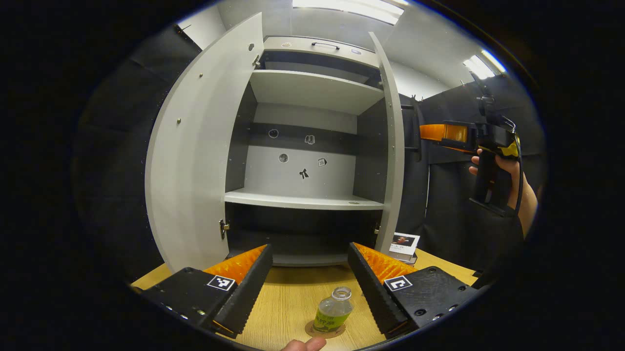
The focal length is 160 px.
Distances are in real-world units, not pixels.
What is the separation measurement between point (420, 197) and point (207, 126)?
4.068 ft

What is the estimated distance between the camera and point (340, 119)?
2.117ft

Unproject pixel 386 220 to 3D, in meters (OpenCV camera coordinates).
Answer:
(0.210, 0.141, 0.386)

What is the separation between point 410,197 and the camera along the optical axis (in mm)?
917

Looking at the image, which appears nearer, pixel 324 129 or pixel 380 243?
pixel 380 243

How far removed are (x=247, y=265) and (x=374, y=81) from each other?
70.2cm

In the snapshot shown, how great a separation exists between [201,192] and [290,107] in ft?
1.78

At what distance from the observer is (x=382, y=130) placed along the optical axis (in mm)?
463

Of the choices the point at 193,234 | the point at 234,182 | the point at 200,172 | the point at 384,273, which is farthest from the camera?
the point at 234,182

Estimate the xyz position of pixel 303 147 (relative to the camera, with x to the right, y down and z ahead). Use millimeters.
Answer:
(-35, -141, 636)

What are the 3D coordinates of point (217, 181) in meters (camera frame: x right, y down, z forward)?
(-0.215, 0.012, 0.304)

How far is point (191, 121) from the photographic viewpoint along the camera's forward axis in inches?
6.51

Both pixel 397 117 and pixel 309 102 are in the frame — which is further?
pixel 309 102

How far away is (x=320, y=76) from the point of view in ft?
1.29

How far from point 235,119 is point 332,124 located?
0.41m

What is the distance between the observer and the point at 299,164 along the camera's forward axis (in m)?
0.64

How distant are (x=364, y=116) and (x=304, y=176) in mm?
397

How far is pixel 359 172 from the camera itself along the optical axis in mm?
628

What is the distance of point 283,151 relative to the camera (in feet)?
2.05

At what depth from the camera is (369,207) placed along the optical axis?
1.368ft

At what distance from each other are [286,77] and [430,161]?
1.11 m

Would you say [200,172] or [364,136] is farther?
[364,136]

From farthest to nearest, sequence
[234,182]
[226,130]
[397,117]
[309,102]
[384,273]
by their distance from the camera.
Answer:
[309,102] → [234,182] → [397,117] → [226,130] → [384,273]
